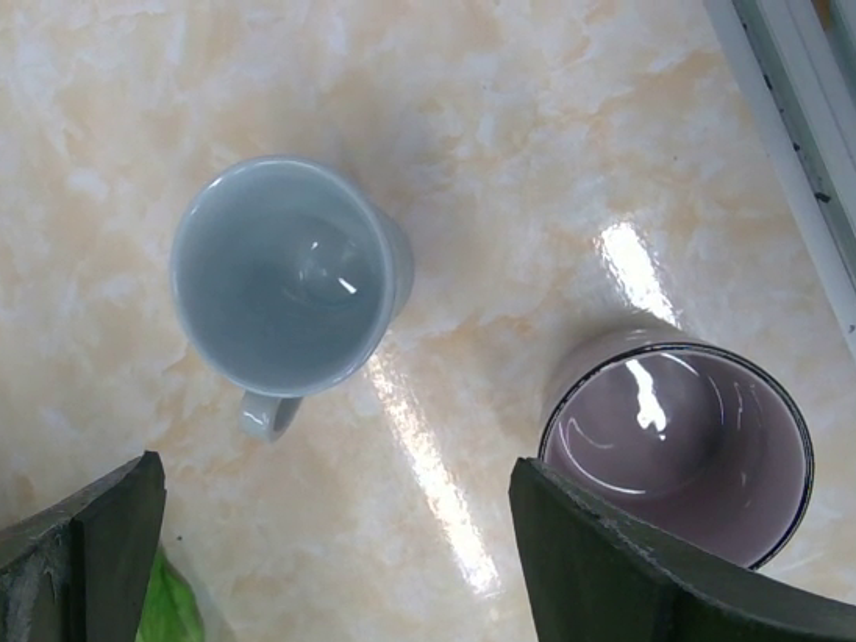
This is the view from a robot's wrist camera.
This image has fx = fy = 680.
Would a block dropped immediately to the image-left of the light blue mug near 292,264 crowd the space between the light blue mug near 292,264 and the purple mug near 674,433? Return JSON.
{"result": "no"}
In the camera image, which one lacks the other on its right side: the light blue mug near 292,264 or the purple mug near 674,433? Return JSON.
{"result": "the purple mug"}
